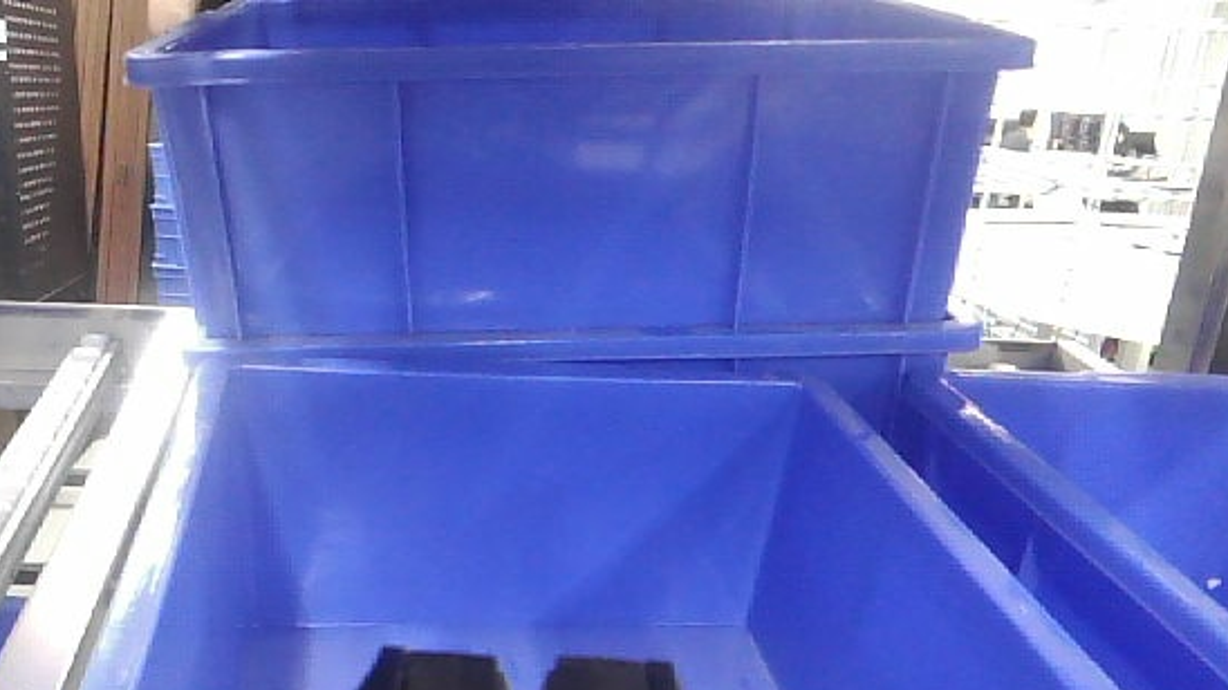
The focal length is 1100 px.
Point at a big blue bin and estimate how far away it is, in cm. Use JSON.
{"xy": [440, 166], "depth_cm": 58.4}
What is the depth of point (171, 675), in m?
0.421
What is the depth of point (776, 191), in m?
0.601
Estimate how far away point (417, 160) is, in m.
0.582
